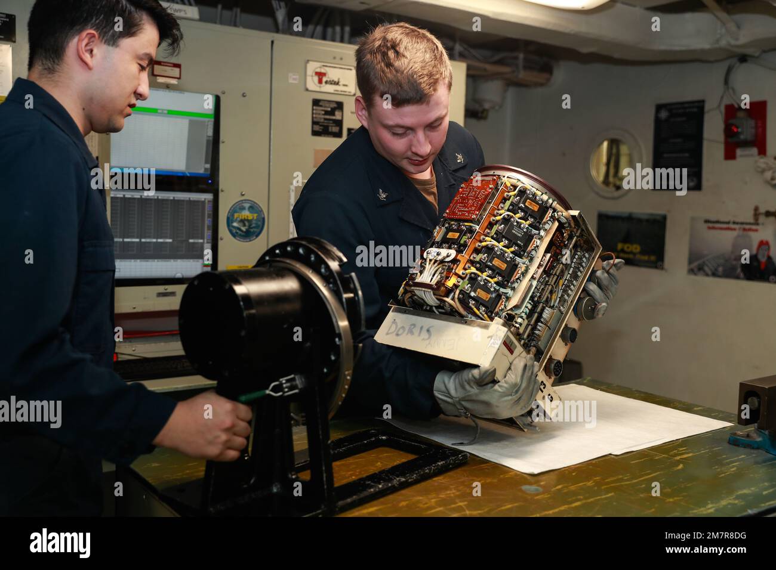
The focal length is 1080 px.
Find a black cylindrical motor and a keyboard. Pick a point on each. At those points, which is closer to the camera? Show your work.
Black cylindrical motor: at (274, 320), depth ≈ 180.6 cm
Keyboard: at (154, 368), depth ≈ 312.4 cm
Compare the depths: 180.6 < 312.4
Closer: black cylindrical motor
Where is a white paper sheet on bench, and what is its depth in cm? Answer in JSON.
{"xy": [569, 435], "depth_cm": 222.2}
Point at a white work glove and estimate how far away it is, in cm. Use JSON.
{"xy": [488, 391], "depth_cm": 208.3}
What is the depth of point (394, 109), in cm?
226.5
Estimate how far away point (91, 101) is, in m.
1.95
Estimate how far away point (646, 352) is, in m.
4.22
